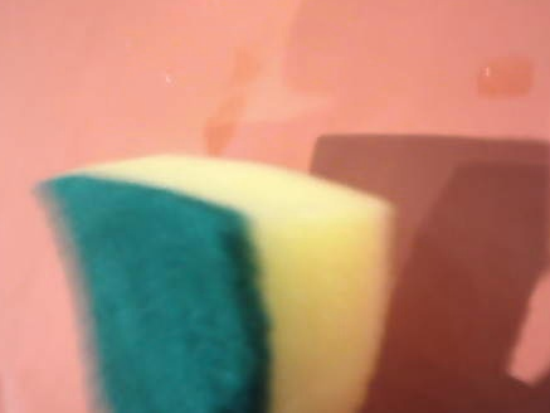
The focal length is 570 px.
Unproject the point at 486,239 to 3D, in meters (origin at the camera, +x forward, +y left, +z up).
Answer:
(0.128, -0.048, -0.008)

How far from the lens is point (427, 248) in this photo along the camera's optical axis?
5.42 inches

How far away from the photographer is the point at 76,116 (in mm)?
276

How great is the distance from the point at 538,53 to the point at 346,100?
5.3 centimetres

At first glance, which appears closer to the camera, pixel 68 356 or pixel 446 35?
pixel 446 35

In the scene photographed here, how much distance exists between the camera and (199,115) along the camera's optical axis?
21.1cm

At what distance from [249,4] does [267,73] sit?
2.9 centimetres

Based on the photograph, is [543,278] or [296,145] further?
[296,145]

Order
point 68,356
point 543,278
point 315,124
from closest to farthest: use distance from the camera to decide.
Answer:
point 543,278, point 315,124, point 68,356

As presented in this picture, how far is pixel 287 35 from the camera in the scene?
0.608 ft

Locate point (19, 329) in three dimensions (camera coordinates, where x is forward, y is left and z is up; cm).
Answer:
(28.2, 12.2, -5.9)

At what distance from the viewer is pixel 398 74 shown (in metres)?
0.152

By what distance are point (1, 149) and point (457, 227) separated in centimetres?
28.0

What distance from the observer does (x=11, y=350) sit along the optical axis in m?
0.284

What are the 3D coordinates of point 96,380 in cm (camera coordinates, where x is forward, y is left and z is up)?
(22.8, 7.0, -6.8)

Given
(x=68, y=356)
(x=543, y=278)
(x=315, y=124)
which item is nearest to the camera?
(x=543, y=278)

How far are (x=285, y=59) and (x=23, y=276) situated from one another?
18.1 cm

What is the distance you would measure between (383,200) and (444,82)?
0.033 meters

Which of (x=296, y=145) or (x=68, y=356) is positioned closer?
(x=296, y=145)

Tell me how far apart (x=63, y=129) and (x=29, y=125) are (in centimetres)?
3.9

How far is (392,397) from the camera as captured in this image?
0.451ft

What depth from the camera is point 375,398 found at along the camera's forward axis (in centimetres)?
14.0

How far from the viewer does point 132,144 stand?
23.9cm
